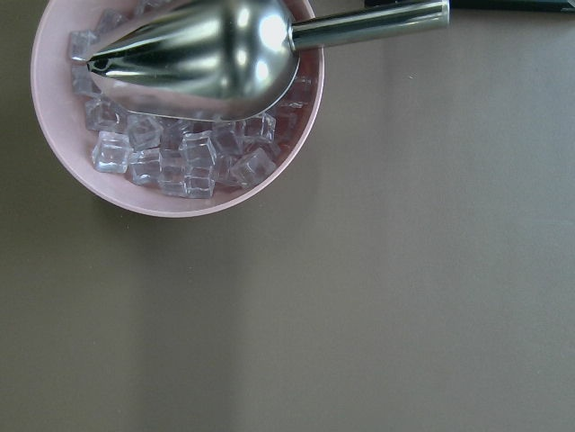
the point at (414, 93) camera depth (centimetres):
37.4
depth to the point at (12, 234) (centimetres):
38.0
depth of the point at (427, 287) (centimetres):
37.0
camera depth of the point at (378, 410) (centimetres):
36.9
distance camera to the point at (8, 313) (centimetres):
37.9
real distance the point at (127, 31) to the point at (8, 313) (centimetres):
27.6
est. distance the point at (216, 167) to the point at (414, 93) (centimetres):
19.2
